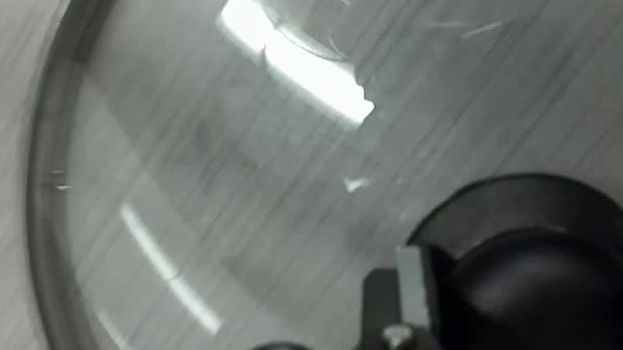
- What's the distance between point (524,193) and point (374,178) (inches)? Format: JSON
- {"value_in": 2.1}
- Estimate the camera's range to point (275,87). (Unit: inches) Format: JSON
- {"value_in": 7.7}
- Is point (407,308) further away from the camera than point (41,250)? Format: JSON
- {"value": false}
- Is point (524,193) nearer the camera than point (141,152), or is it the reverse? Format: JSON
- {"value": "point (524,193)"}
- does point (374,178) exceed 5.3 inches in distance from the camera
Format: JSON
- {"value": true}
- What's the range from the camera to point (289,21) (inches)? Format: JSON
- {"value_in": 7.6}
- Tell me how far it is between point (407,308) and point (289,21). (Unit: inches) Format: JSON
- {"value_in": 3.4}
